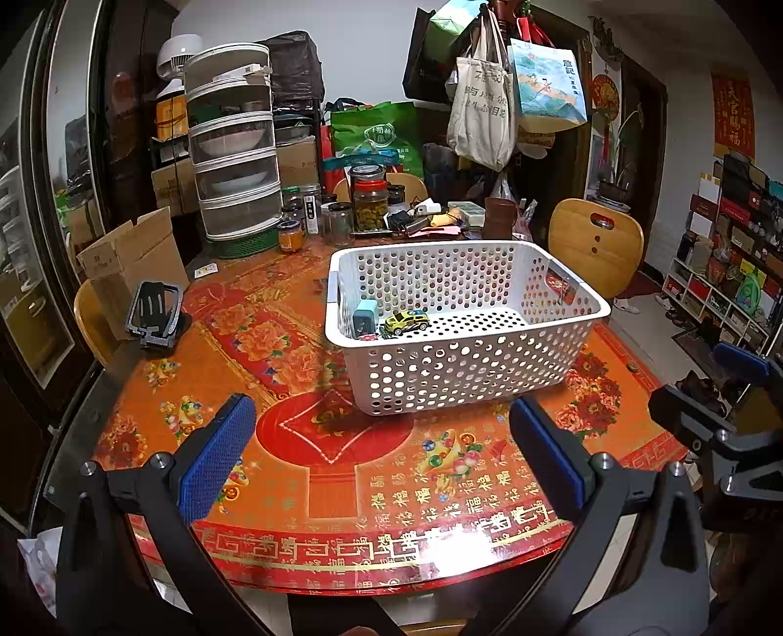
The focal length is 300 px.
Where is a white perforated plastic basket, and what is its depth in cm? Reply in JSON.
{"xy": [512, 316], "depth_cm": 46.3}
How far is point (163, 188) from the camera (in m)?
0.949
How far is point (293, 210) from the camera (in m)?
0.746
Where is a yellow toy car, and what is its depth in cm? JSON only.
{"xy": [398, 323], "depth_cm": 42.8}
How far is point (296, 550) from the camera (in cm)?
19.6
